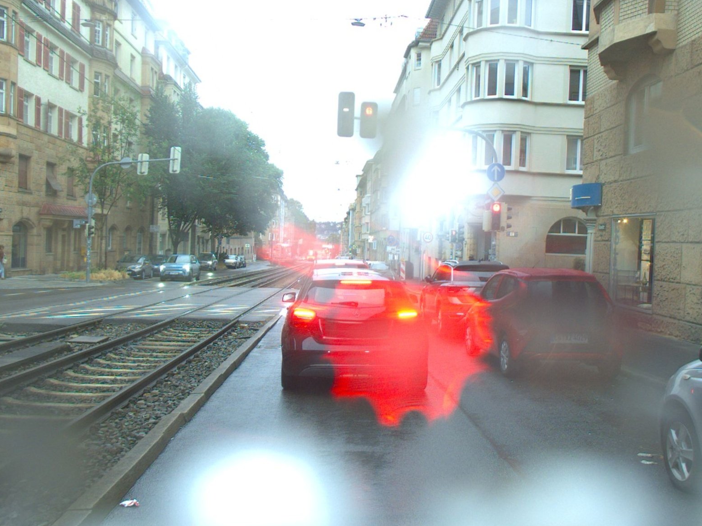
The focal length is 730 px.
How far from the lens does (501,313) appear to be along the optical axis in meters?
10.6

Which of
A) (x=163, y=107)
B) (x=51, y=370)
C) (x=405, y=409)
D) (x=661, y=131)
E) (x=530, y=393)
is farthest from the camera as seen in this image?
(x=163, y=107)

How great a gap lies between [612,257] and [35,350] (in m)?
13.3

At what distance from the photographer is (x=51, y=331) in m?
14.9

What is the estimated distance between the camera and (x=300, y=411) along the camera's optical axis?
819 centimetres

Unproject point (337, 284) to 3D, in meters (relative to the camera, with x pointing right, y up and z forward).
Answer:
(-0.15, -0.24, 8.44)

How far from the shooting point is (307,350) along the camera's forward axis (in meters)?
8.37

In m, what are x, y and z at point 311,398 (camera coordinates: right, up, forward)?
(-0.45, -1.47, 8.32)

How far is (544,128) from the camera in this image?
116ft

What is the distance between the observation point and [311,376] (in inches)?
329

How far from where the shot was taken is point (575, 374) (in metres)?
9.94

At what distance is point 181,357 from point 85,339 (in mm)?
3375

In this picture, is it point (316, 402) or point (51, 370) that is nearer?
point (316, 402)

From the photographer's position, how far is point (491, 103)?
34.8 meters

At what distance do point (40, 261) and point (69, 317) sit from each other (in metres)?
26.2

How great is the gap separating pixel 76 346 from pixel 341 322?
20.6 feet

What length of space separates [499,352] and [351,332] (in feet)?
10.5

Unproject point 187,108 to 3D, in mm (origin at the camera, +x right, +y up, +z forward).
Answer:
(-12999, 11712, 58274)

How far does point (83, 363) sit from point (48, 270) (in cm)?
3396

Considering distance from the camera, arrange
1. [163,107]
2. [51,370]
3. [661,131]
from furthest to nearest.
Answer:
[163,107] > [661,131] > [51,370]

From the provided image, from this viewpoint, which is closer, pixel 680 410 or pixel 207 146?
pixel 680 410

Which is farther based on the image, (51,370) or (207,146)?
(207,146)

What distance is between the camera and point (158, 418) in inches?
277
